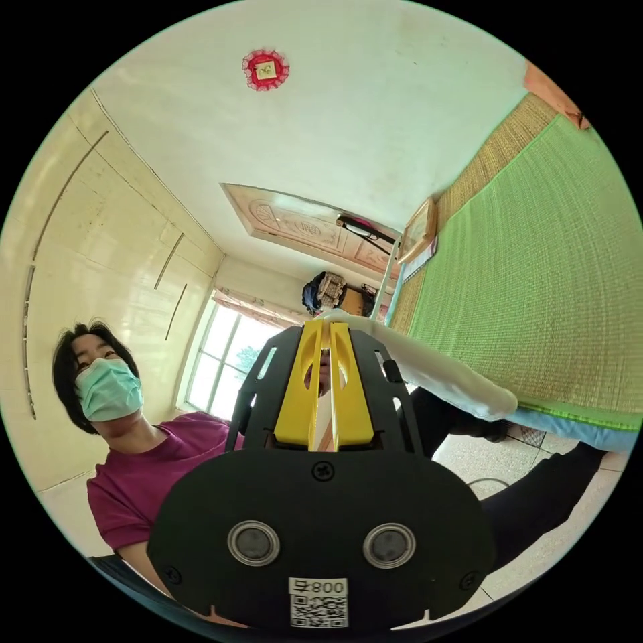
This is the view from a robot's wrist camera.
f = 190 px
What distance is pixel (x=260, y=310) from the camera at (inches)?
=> 124.0 in.
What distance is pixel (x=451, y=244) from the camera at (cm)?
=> 62.4 cm.
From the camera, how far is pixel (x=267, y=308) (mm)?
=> 3119 mm.
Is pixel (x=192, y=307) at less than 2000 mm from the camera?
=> No.
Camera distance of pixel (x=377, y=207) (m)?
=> 1.108 m.
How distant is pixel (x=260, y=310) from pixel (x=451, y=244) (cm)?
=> 299.8 cm.
